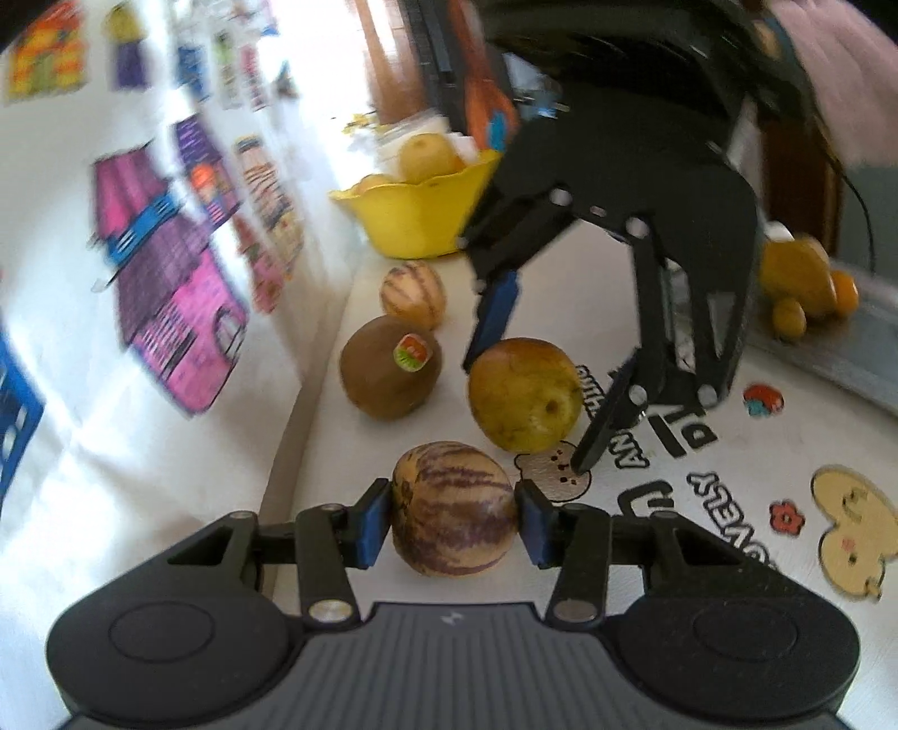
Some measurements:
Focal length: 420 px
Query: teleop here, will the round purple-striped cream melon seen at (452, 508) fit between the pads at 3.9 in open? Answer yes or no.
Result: yes
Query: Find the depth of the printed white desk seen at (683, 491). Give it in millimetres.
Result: roughly 155 mm
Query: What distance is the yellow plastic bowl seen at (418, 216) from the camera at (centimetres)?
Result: roughly 38.8 cm
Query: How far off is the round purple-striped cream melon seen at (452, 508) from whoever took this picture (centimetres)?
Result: roughly 12.9 cm
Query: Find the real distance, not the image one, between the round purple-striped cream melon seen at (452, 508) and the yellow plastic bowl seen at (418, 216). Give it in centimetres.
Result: roughly 33.5 cm
